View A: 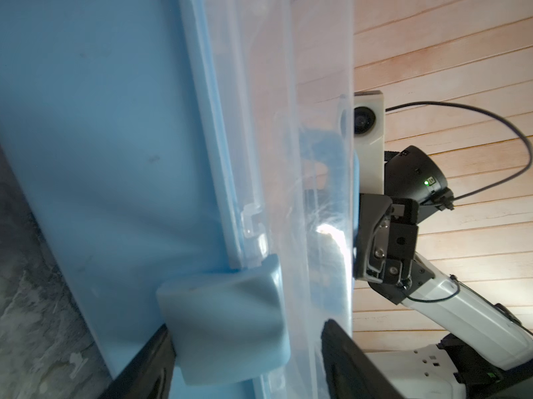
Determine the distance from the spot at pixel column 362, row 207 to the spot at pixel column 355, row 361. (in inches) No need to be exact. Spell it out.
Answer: Five inches.
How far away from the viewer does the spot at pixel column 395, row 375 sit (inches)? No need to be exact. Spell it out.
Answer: Fourteen inches.
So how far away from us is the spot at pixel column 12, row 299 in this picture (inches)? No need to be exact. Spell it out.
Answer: Four inches.
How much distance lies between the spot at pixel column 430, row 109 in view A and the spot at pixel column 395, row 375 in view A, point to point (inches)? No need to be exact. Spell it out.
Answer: Twenty-three inches.
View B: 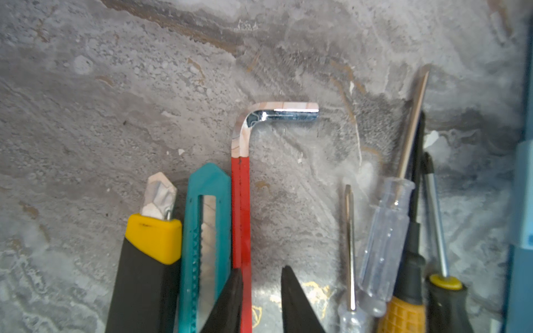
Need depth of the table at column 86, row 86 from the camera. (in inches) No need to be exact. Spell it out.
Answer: Four inches.
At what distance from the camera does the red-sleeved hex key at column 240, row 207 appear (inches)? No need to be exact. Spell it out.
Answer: Four inches.
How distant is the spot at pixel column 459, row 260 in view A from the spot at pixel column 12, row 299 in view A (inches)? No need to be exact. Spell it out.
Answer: Thirty-five inches.
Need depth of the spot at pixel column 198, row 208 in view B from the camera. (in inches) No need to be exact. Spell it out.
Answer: Four inches.
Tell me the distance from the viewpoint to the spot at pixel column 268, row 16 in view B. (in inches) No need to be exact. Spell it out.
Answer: Four inches.
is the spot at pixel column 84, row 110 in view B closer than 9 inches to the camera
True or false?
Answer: True.
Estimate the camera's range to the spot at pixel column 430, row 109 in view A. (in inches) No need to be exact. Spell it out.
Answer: Twenty-four inches.
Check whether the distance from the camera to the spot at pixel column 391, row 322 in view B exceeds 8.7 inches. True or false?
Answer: False.
